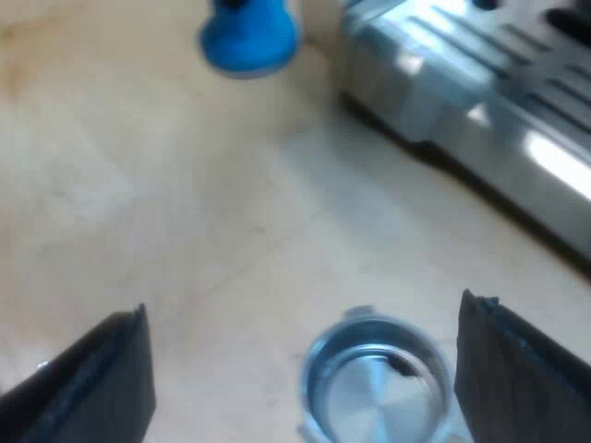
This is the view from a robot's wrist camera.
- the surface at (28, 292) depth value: 289 mm
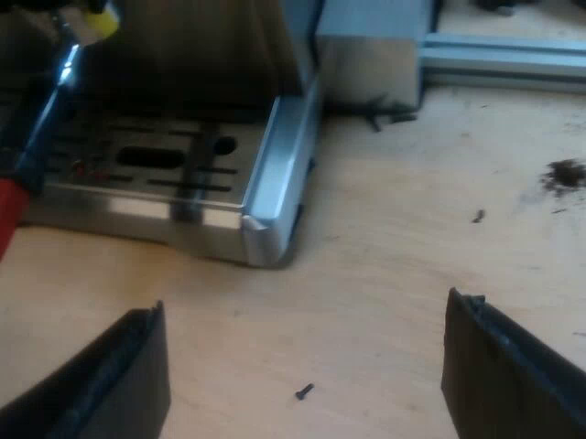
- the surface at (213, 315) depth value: 411 mm
